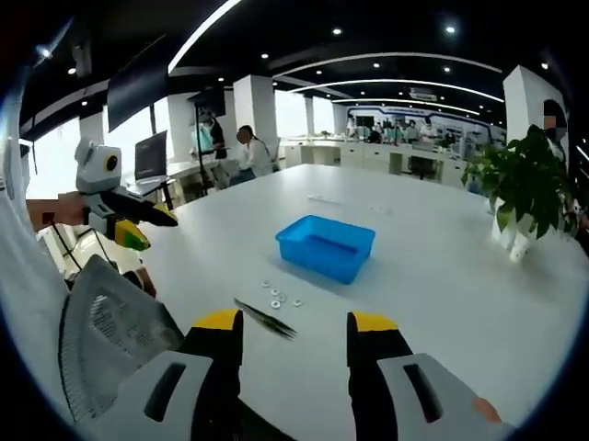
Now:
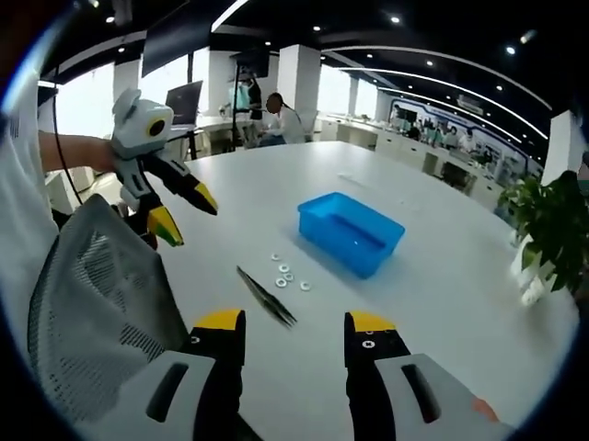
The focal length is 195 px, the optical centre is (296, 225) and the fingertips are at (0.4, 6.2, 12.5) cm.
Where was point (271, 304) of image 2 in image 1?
[270, 323]
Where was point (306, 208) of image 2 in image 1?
[283, 235]
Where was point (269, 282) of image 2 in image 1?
[265, 306]
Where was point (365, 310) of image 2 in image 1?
[363, 310]
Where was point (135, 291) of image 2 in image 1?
[149, 336]
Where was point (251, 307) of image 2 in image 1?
[254, 329]
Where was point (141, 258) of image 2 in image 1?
[146, 307]
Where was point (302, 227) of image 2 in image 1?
[283, 253]
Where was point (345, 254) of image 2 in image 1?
[326, 267]
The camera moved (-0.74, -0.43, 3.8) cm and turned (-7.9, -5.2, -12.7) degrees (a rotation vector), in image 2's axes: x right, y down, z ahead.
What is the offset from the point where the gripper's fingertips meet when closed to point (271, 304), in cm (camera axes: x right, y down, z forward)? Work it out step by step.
Match in image 1: (270, 323)
Lens distortion: too large to triangulate
Estimated depth ≈ 23.3 cm
Right of the camera ≈ -3.1 cm
Down from the camera ≈ 10.1 cm
From the fingertips = (right, down, depth) - fingertips = (-3.1, 10.1, 23.3) - (0.4, 6.2, 12.5) = (-3.5, 3.9, 10.8) cm
If I closed now, would that point be between the fingertips? no
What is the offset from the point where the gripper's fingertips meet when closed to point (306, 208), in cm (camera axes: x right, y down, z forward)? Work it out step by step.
Match in image 1: (283, 235)
Lens distortion: small
Corrected for the turn = (283, 235) rotated by (7.9, 5.2, 12.7) degrees = (302, 207)
Parallax in x = 302 - 306 = -4 px, too small to triangulate
Estimated depth ≈ 34.8 cm
Right of the camera = (x - centre x) · depth / focal length = (306 - 296) · 34.8 / 195 = 1.8 cm
Down from the camera = (y - centre y) · depth / focal length = (208 - 225) · 34.8 / 195 = -3.0 cm
From the fingertips = (right, down, depth) - fingertips = (1.8, -3.0, 34.8) - (0.4, 6.2, 12.5) = (1.4, -9.2, 22.3) cm
If I closed now, would that point be between the fingertips? no
